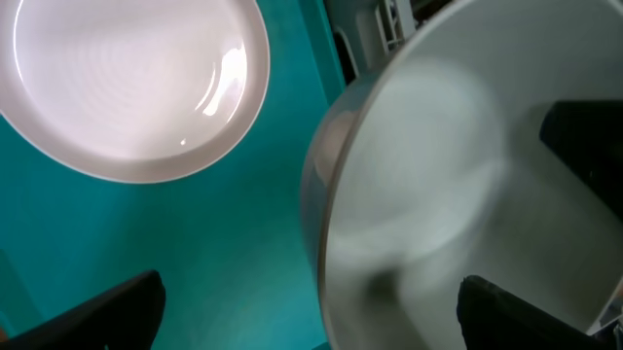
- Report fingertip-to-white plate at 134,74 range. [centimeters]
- 23 cm, roughly.
